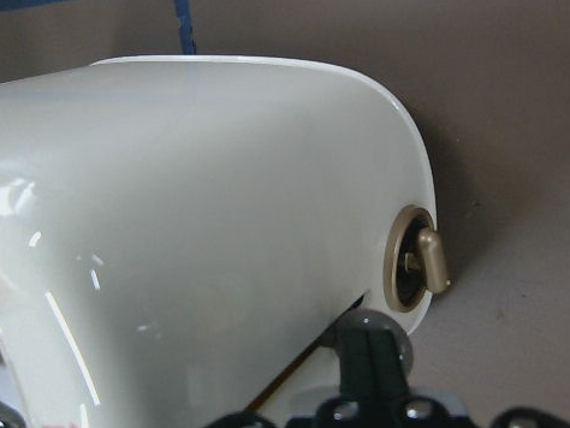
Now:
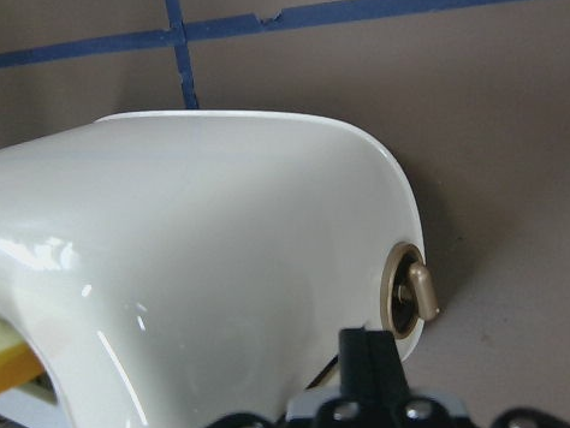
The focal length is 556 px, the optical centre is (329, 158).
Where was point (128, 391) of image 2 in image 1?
[77, 359]
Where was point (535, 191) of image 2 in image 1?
[566, 153]
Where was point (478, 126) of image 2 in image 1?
[503, 78]
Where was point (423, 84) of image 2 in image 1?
[443, 29]
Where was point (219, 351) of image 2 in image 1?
[189, 317]
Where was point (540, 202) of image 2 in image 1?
out of view
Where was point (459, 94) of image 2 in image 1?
[484, 41]
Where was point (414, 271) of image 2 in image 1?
[423, 237]
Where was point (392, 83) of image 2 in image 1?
[408, 28]
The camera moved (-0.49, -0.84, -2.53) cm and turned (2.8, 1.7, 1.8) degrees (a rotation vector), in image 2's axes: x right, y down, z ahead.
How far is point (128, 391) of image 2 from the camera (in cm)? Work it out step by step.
In image 1: (77, 359)
Lens distortion: small
Corrected for the turn = (77, 359) rotated by (-2.8, -1.7, -1.8) degrees = (59, 402)
Shift in x = 59 - 128 = -69 px
Pixels from centre = 59 - 329 = -270 px
Depth = (focal length * move right - pixels from centre * move ahead) / shift = (556 * (-0.49) - (-270) * (-2.53)) / (-69) = (-272.44 - 683.1) / (-69) = -955.54 / (-69) = 13.8 cm
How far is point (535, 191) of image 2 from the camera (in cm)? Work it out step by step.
In image 1: (566, 153)
Lens distortion: small
Corrected for the turn = (566, 153) rotated by (-2.8, -1.7, -1.8) degrees = (547, 173)
Shift in y = 173 - 191 = -18 px
Pixels from centre = 173 - 158 = 15 px
Depth = (focal length * move down - pixels from centre * move ahead) / shift = (556 * (-0.84) - 15 * (-2.53)) / (-18) = (-467.04 - (-37.95)) / (-18) = -429.09 / (-18) = 23.8 cm
